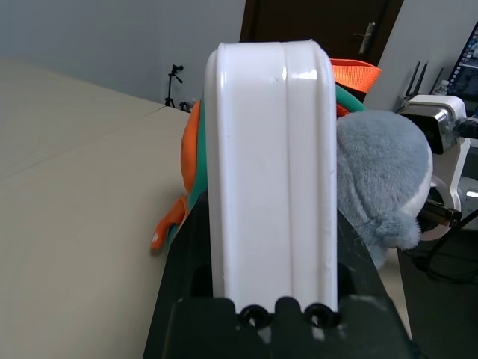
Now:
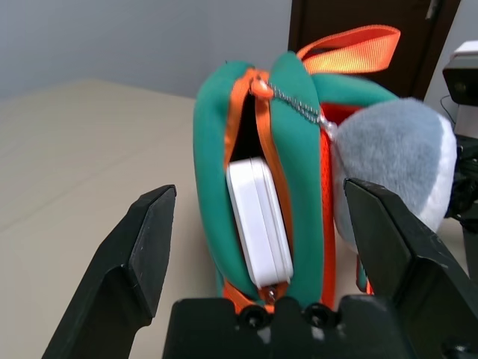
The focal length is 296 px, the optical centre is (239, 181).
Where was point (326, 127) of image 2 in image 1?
moved
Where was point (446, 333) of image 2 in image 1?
on the gripper
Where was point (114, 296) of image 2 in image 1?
on the gripper
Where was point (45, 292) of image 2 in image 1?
out of view
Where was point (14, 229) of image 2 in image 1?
out of view
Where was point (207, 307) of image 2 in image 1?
on the gripper
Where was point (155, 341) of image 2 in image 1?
out of view
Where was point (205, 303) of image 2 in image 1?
on the gripper
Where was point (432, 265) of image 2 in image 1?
on the gripper
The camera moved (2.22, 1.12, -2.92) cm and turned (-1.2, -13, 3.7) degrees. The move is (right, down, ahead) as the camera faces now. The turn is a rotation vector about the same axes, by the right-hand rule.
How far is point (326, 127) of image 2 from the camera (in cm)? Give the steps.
Match in image 1: it moved, so can't triangulate
Depth by eye: about 18.7 cm
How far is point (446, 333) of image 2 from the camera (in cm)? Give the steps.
Match in image 1: it moves with the camera, so can't triangulate
Depth by eye: about 7.1 cm
